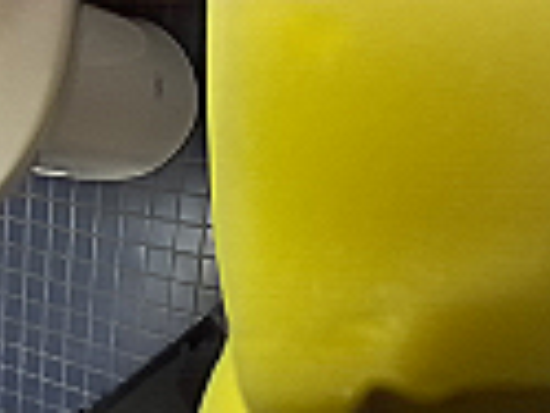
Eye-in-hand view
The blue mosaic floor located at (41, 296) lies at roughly 0.705 m from the camera.
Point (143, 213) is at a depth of 0.645 m.
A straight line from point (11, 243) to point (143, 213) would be 0.293 m long.
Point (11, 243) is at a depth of 0.709 m.
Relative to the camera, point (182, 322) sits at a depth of 0.652 m.
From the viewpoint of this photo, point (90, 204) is 0.663 m away.
